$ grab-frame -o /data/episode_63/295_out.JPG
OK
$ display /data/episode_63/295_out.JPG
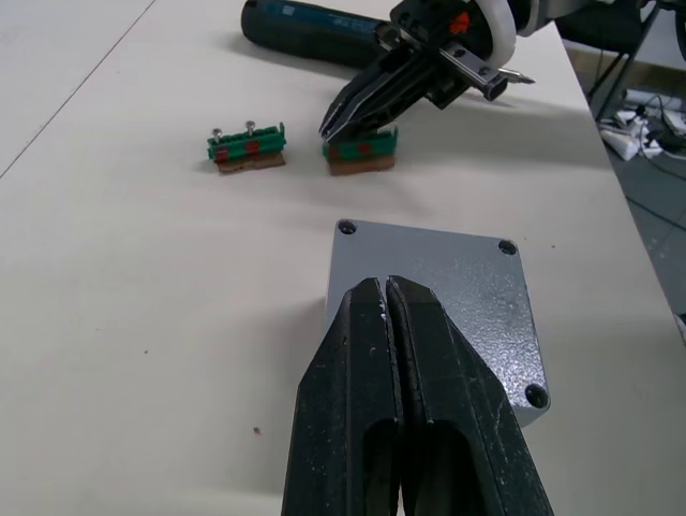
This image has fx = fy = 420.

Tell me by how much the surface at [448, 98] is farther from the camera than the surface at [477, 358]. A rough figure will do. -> 0.19 metres
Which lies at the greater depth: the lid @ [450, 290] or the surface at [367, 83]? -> the surface at [367, 83]
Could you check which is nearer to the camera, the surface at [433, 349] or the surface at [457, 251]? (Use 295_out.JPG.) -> the surface at [433, 349]
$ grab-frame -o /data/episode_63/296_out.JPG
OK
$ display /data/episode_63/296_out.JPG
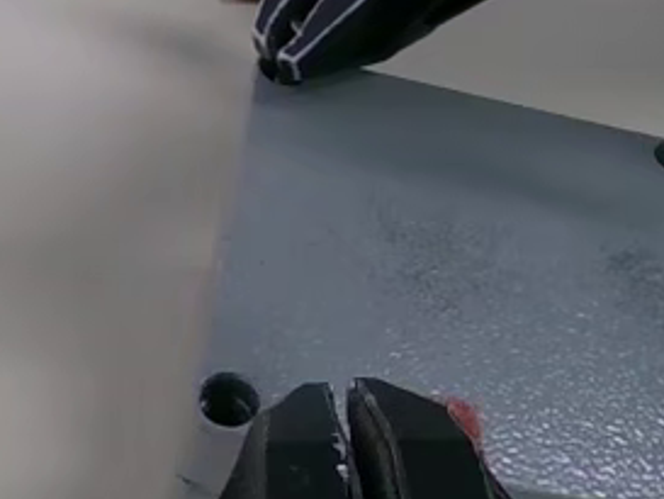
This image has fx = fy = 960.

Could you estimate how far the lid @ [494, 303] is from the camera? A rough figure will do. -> 0.13 metres
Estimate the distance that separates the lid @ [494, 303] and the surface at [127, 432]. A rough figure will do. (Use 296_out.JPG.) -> 0.07 metres
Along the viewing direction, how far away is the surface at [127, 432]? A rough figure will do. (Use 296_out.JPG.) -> 0.17 metres
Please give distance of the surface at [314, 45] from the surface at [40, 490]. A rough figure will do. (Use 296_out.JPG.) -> 0.09 metres
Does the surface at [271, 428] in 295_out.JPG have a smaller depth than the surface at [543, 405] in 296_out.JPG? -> no
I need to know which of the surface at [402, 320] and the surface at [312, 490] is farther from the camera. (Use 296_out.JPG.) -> the surface at [402, 320]
